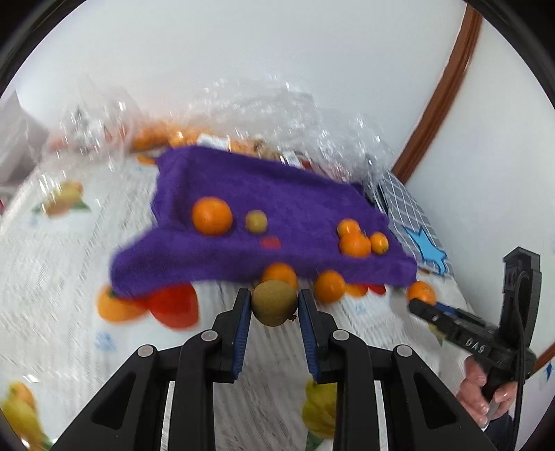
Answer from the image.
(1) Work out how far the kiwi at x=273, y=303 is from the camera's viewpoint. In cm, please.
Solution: 10.8 centimeters
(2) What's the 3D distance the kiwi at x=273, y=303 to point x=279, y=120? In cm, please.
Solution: 40.8 centimeters
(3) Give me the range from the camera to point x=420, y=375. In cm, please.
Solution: 4.8 centimeters
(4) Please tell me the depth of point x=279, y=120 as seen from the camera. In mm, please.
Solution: 401 millimeters
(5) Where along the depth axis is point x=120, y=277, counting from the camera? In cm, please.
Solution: 12.7 centimeters
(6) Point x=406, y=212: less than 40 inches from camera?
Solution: yep
